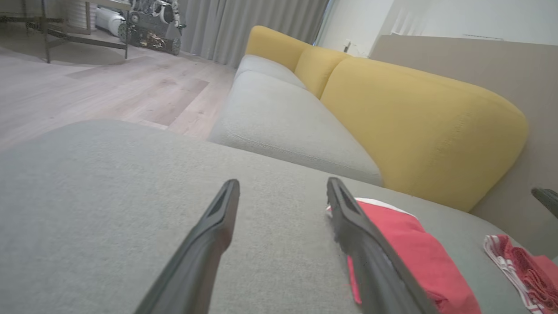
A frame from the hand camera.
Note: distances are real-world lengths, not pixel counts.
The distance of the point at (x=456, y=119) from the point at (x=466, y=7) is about one hundred twenty-five centimetres.
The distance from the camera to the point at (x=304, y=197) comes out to thirty-six centimetres.
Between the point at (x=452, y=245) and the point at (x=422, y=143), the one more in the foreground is the point at (x=452, y=245).
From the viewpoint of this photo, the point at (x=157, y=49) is two hundred seventy-nine centimetres away.
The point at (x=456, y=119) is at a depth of sixty centimetres.
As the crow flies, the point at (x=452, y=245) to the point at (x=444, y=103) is forty-five centimetres.
